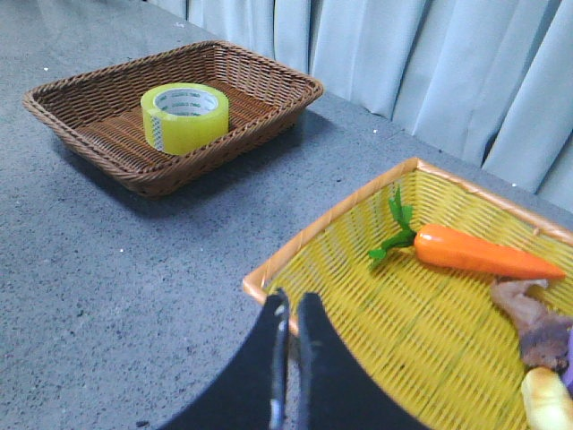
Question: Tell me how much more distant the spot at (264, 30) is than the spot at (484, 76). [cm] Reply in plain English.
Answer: Estimated 25.1 cm.

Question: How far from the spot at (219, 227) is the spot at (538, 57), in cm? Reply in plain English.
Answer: Straight line: 41.9 cm.

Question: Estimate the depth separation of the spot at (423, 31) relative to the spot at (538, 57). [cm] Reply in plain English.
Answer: Looks like 11.6 cm.

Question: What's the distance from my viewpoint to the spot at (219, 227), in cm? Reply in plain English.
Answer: Around 48.9 cm.

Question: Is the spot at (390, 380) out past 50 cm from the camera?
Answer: no

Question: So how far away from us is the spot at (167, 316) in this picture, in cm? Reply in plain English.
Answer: It's about 39.4 cm away.

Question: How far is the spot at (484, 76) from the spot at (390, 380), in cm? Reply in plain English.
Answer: Best guess: 40.0 cm.

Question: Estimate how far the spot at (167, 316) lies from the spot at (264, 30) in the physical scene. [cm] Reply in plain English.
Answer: Straight line: 59.7 cm.

